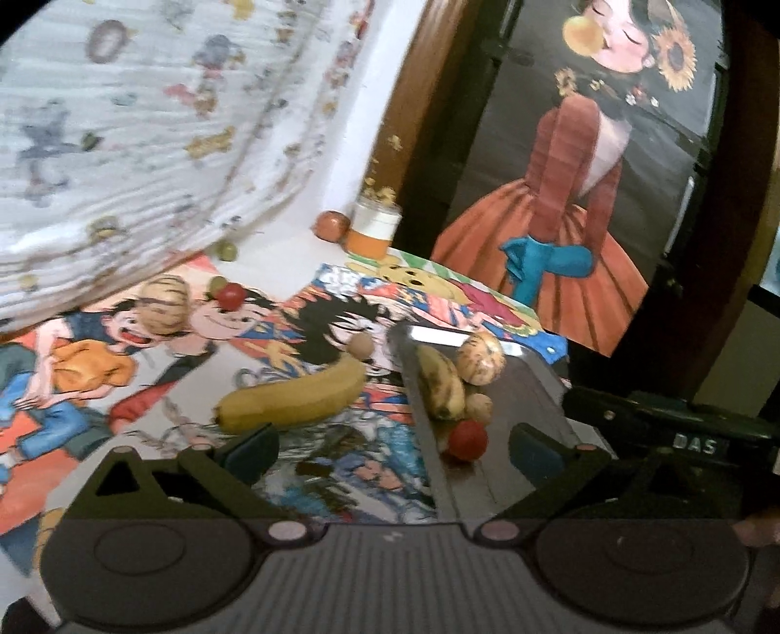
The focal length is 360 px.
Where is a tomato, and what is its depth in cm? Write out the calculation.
Pixel: (467, 439)
Endpoints: (461, 463), (473, 421)
Size in the image = √((473 - 461)² + (463 - 421)²) = 44 px
Real size ≈ 3.3 cm
Depth = focal length · real size / size in the image = 360 · 3.3 / 44 = 27.0 cm
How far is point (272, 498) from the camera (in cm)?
17.8
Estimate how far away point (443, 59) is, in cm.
56.1
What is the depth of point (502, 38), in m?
0.656
